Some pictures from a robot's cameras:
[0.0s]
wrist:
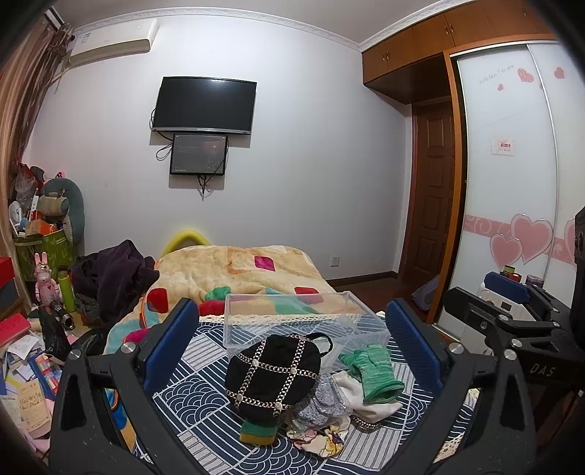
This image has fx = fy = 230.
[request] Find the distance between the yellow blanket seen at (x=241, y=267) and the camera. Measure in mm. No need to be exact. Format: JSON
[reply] {"value_mm": 841}
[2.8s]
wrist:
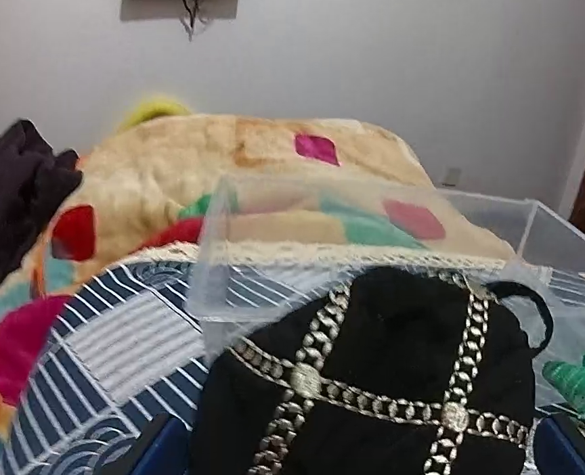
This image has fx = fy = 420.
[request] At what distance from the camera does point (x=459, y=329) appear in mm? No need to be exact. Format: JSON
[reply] {"value_mm": 117}
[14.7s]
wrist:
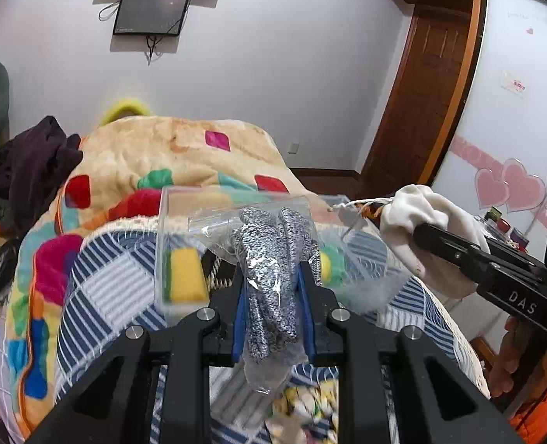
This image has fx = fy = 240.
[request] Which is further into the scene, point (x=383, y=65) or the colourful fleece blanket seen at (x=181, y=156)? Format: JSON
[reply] {"value": "point (x=383, y=65)"}
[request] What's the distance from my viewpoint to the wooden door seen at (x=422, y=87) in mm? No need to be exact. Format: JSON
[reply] {"value_mm": 1517}
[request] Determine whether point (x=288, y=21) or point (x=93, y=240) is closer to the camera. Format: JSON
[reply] {"value": "point (x=93, y=240)"}
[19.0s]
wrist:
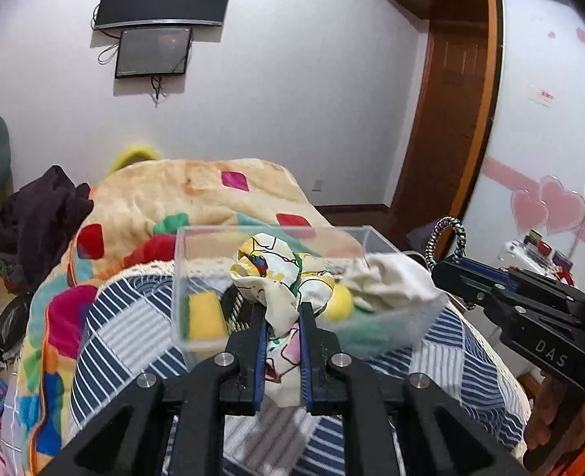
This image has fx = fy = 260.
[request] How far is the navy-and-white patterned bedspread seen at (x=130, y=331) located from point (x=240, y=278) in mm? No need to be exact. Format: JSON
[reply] {"value_mm": 168}
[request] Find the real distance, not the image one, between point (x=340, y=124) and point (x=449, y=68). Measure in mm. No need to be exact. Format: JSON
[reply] {"value_mm": 1134}
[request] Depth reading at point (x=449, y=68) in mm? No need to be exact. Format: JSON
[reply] {"value_mm": 1463}
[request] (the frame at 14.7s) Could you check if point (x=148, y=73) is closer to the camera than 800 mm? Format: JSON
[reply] {"value": false}
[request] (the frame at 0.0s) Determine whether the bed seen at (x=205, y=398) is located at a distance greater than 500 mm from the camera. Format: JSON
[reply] {"value": false}
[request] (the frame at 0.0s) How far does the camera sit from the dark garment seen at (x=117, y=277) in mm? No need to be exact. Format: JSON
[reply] {"value_mm": 581}
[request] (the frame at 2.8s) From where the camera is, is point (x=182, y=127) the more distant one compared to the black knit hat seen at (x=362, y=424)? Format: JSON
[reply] {"value": true}
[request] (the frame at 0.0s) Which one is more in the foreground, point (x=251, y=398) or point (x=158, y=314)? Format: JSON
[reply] {"value": "point (x=251, y=398)"}
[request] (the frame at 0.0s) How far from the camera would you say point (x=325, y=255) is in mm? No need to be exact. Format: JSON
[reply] {"value_mm": 2016}
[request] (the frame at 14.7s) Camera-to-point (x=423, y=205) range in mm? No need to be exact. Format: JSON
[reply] {"value_mm": 137}
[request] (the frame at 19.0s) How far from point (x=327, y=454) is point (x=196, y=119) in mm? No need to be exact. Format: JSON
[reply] {"value_mm": 1527}
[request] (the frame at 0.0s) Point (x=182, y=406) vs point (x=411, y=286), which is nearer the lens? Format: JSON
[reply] {"value": "point (x=182, y=406)"}
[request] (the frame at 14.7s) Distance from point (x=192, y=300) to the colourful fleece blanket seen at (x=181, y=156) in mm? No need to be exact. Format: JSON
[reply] {"value_mm": 524}
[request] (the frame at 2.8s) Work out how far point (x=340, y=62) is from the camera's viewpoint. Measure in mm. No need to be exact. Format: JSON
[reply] {"value_mm": 1484}
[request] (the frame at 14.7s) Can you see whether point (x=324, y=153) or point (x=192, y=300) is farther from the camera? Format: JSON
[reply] {"value": "point (x=324, y=153)"}
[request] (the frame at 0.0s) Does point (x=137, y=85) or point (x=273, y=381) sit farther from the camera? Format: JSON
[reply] {"value": "point (x=137, y=85)"}
